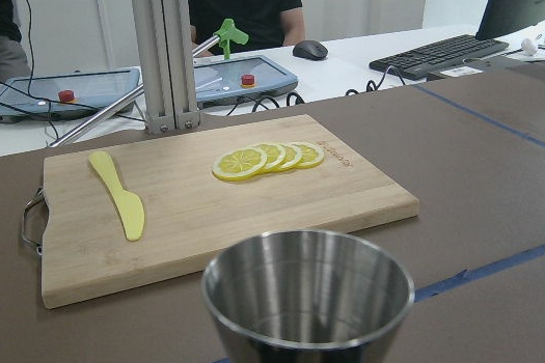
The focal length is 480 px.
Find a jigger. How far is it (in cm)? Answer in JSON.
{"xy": [309, 304], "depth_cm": 14.3}
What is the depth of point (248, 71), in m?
1.12
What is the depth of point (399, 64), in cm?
118.4
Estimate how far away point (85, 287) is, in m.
0.36
